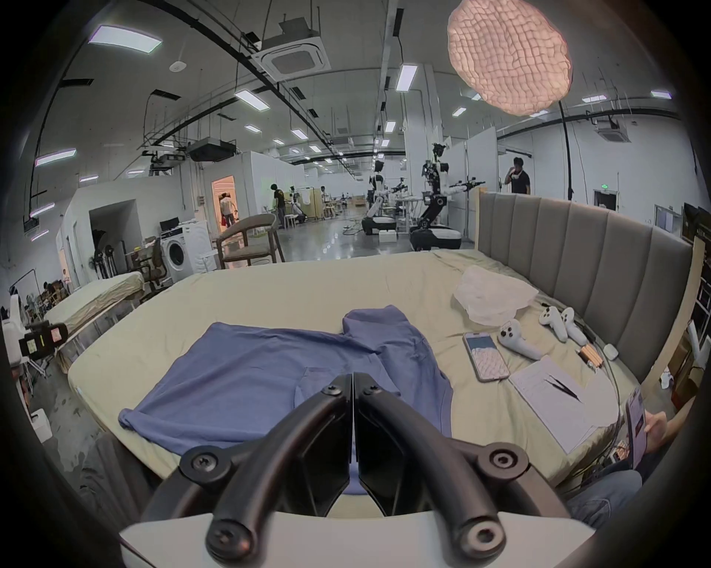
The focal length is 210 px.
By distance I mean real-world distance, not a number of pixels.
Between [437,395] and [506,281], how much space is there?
18.76 inches

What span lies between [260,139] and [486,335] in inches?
350.56

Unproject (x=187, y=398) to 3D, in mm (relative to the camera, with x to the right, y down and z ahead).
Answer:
(-365, 247, 316)

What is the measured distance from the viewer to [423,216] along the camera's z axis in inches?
105.28

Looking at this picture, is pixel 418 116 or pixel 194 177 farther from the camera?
pixel 194 177

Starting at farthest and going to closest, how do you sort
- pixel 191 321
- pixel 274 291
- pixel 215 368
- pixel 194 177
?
pixel 194 177 > pixel 274 291 > pixel 191 321 > pixel 215 368

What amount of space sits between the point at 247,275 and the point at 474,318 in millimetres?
1075

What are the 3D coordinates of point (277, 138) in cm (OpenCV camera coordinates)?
(-296.7, -555.0, 638.7)

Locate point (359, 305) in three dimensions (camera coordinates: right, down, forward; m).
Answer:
(0.010, 0.066, 0.666)

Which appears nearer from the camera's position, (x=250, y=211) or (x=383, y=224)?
(x=383, y=224)

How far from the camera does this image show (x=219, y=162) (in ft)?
19.042

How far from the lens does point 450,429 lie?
0.858ft

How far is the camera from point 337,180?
7.066 meters

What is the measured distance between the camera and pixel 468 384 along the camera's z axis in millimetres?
342

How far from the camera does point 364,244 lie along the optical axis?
3.618 meters

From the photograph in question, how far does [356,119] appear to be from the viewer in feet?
21.178

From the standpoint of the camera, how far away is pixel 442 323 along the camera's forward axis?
0.537 m

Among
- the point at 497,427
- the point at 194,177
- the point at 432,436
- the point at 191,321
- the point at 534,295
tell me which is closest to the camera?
the point at 432,436

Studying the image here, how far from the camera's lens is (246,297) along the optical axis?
2.551ft

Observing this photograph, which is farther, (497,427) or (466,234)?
(466,234)

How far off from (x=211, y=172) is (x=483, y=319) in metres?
9.024

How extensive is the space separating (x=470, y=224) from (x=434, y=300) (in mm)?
3214

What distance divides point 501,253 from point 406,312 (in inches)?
26.40
